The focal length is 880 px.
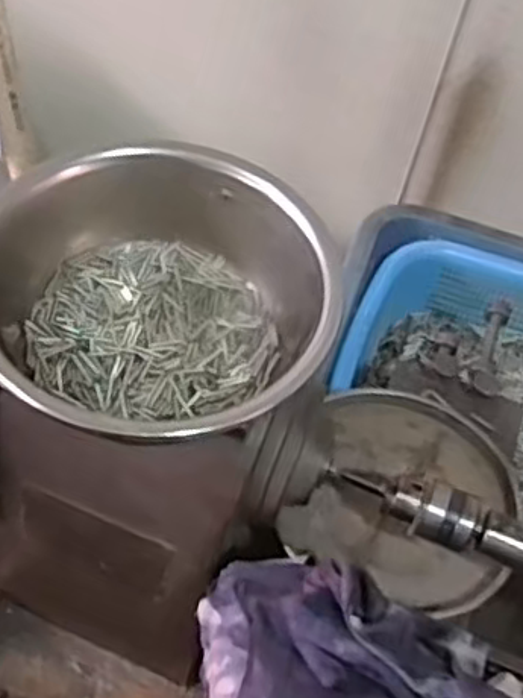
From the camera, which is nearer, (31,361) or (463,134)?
(31,361)

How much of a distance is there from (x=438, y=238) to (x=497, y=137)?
0.442 ft

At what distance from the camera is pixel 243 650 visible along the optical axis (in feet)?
1.499

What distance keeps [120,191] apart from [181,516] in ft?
0.598

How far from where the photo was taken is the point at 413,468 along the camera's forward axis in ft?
1.889

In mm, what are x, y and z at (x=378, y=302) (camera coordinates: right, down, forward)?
(91, -38, 722)

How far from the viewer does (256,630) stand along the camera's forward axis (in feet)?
1.492

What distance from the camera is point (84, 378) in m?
0.444

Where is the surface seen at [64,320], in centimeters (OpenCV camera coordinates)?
(-10.6, -1.5, 46.1)

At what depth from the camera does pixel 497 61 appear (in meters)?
0.765

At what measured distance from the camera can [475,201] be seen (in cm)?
88.0

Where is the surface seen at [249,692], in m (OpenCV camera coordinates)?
(-0.007, 0.166, 0.435)

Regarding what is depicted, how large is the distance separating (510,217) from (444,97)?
0.448 ft

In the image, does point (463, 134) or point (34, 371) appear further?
point (463, 134)

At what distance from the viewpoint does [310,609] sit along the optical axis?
0.436 meters

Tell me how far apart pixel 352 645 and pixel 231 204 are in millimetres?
232

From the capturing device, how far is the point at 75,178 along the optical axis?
44.6cm

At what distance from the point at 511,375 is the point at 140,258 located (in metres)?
0.383

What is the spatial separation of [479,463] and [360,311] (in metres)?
0.179

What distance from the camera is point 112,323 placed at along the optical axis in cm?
46.4
